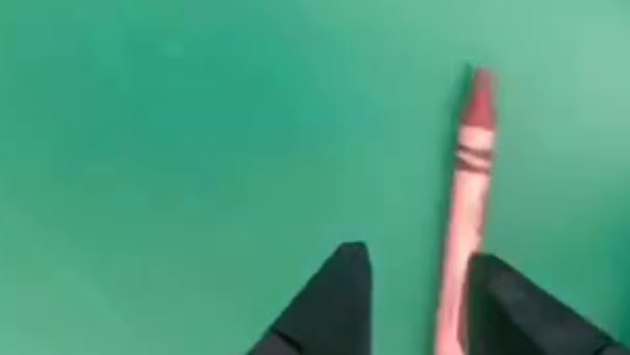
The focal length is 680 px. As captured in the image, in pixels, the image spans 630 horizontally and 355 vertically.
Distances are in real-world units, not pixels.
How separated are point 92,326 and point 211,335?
0.083ft

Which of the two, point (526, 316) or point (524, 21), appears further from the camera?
point (524, 21)

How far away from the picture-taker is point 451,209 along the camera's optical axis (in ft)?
0.500

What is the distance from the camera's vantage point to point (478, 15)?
0.143 meters

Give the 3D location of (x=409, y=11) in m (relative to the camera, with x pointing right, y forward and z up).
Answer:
(0.020, 0.140, 0.035)

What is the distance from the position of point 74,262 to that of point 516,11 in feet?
0.354

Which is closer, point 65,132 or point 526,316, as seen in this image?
point 526,316

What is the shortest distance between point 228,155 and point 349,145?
1.01 inches

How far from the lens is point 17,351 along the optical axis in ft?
0.481

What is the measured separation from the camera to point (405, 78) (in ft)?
0.471

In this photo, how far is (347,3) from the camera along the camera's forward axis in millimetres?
138

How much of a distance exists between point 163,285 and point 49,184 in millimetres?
31

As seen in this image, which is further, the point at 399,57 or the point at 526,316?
the point at 399,57

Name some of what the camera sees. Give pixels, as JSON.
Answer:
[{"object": "red crayon", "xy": [459, 243]}]

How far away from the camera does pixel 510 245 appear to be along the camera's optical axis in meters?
0.158

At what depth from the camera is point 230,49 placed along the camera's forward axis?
0.452ft

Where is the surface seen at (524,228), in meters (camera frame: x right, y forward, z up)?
(0.050, 0.157, -0.012)

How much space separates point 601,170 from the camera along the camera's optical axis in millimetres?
156
